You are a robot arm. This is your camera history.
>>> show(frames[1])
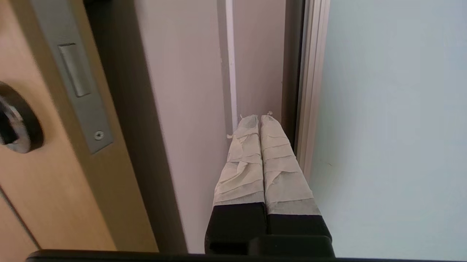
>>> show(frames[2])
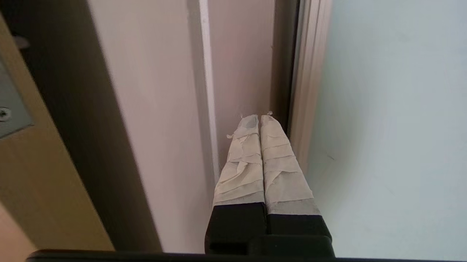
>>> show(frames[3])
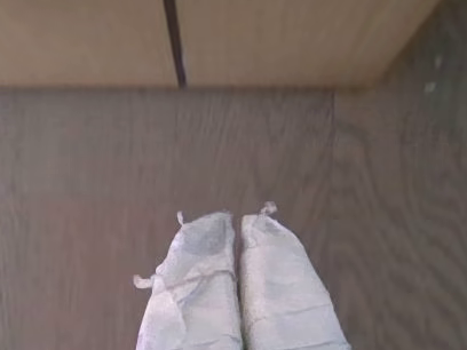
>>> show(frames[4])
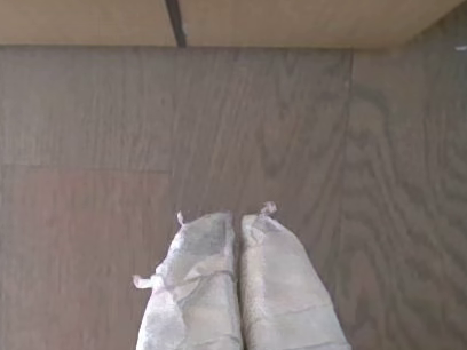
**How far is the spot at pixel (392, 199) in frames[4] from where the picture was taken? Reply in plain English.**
The spot at pixel (392, 199) in frames[4] is at a depth of 58.1cm.

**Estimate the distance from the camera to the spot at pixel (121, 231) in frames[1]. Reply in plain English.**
The camera is separated from the spot at pixel (121, 231) in frames[1] by 24.1cm.

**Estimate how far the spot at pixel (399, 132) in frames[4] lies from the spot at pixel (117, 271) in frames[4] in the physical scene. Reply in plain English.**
Measured in 3D, the distance from the spot at pixel (117, 271) in frames[4] to the spot at pixel (399, 132) in frames[4] is 24.0cm.

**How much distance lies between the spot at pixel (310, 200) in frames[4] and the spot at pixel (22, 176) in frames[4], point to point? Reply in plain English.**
The distance separating the spot at pixel (310, 200) in frames[4] and the spot at pixel (22, 176) in frames[4] is roughly 22.3cm.

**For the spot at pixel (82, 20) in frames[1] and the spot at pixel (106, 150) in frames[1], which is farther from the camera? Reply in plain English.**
Between the spot at pixel (106, 150) in frames[1] and the spot at pixel (82, 20) in frames[1], the one that lies farther from the camera is the spot at pixel (106, 150) in frames[1].

